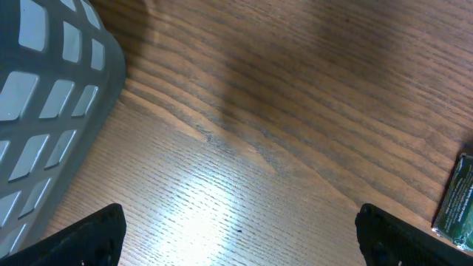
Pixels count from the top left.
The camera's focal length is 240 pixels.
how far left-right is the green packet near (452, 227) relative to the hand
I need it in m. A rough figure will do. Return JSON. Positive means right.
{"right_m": 0.15}

